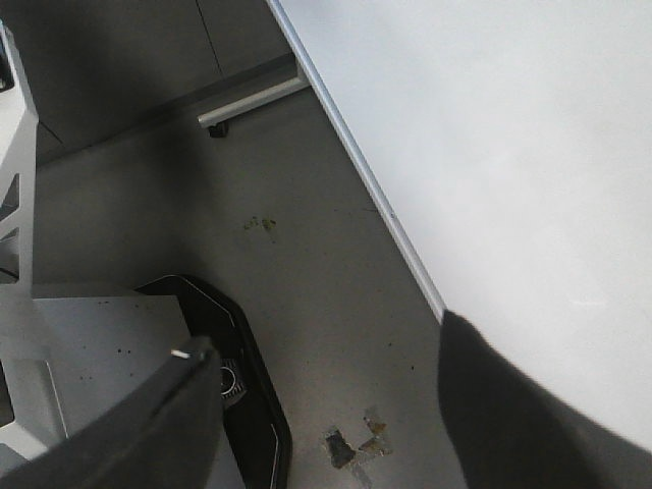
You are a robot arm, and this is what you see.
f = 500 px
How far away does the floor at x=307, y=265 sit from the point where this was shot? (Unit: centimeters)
114.8
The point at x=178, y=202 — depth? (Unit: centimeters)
120.4
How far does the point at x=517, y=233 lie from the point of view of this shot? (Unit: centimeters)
39.4
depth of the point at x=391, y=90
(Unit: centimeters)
47.2
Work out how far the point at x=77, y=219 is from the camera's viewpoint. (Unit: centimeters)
119.6
